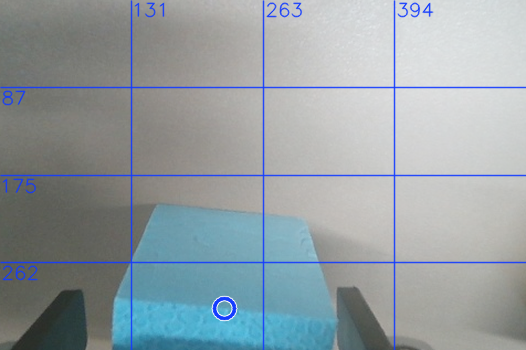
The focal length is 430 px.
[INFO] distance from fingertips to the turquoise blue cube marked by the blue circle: 5.8 centimetres.
